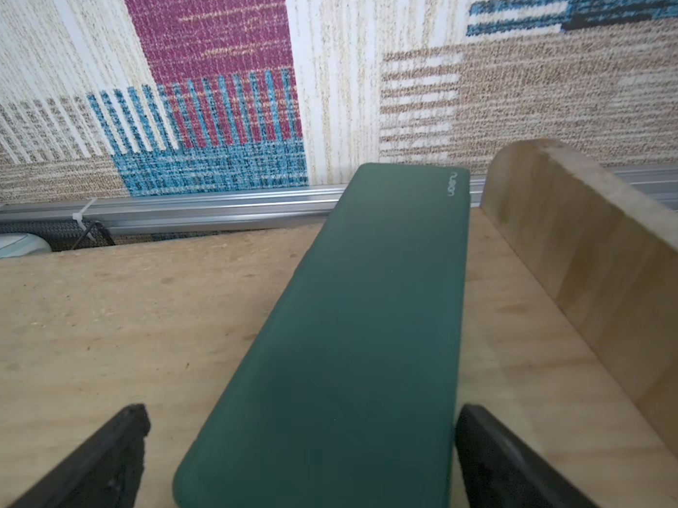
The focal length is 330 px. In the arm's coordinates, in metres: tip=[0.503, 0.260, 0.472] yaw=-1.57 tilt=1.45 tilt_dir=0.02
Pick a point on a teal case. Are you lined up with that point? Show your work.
Teal case: pixel (321, 450)
Spot straight below the gripper: (305, 434)
Error right in the image ≈ 0.005 m
Error up in the image ≈ -0.004 m
Image right, in the arm's axes = (cos(yaw), sin(yaw)) = (cos(-1.57), sin(-1.57)) = (0.001, -1.000)
Image up, in the arm's axes = (-sin(yaw), cos(yaw)) = (1.000, 0.001)
Move = error right × image right + error up × image up = 0.005 × (0.001, -1.000) + (-0.004) × (1.000, 0.001) = (-0.004, -0.005) m
Goal = tip + move = (0.503, 0.260) + (-0.004, -0.005) = (0.499, 0.255) m
Length of the move = √((-0.004)² + (-0.005)²) = 0.006 m
Lined up (within 0.02 m)? 0.006 < 0.02, so yes
